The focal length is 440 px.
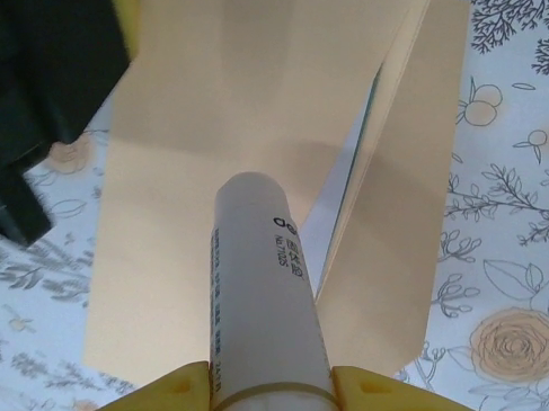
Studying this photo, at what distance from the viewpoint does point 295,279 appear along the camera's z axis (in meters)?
0.101

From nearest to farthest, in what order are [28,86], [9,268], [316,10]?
[28,86]
[316,10]
[9,268]

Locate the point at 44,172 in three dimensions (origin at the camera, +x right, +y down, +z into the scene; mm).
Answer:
(-108, -15, 206)

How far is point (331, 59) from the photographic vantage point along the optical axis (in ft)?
0.539

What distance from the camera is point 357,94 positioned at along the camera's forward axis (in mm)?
166

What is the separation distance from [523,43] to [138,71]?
14.4 centimetres

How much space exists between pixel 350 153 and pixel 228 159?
0.164ft

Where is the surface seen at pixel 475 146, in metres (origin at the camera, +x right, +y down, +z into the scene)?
(0.075, -0.022, 0.166)

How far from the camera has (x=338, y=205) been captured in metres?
0.182

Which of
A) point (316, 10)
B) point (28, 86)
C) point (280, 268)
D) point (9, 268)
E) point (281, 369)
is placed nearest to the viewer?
point (281, 369)

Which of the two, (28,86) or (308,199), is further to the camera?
(308,199)

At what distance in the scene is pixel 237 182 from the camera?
13.7 cm

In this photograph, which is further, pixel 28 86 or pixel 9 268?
pixel 9 268

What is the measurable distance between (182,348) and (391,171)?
137 millimetres

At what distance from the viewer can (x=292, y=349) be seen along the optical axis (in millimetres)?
82

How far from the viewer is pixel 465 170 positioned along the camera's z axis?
0.169 m

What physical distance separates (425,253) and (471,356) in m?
0.055

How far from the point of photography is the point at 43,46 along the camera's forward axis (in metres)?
0.121

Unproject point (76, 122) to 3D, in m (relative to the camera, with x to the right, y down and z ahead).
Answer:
(-0.062, -0.026, 0.138)

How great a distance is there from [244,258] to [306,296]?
0.017m

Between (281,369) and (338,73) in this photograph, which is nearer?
(281,369)

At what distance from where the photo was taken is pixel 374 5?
0.156 m

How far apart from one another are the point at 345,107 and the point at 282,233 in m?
0.074
